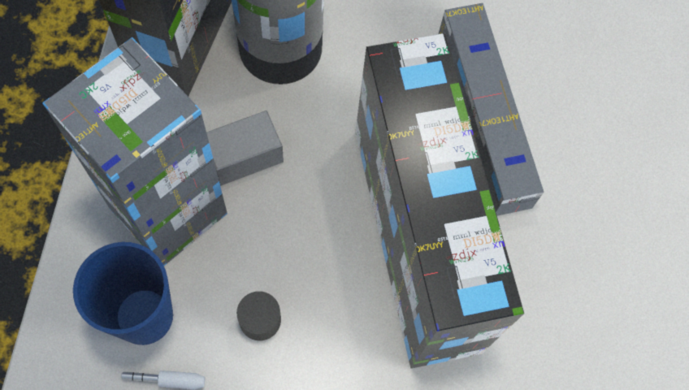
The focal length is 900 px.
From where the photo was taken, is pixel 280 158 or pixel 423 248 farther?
pixel 280 158

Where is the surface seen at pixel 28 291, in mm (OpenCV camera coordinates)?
(-575, 175, 1635)

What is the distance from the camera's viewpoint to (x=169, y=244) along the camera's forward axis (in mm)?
712

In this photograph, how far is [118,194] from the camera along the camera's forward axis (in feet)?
1.905

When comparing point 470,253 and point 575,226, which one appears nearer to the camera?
point 470,253

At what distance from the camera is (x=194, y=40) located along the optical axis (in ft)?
2.486

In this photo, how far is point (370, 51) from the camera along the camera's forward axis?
64.5 cm

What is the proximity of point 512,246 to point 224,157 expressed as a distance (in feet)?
0.831

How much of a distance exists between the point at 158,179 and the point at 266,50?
193 millimetres

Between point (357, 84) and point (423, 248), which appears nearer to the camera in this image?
point (423, 248)

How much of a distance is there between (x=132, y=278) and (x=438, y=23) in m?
0.362

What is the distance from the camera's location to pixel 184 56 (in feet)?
2.449

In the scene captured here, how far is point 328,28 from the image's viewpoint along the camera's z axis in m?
0.826

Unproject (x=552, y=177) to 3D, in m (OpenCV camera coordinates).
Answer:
(0.182, -0.015, 0.785)

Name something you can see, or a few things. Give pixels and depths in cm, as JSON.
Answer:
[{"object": "box", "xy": [491, 110], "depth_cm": 75.7}, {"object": "plug", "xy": [168, 379], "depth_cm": 70.0}, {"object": "cylinder", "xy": [259, 315], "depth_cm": 70.4}]

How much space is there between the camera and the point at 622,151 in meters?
0.796

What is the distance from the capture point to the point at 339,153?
2.573ft

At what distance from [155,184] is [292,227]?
0.592ft
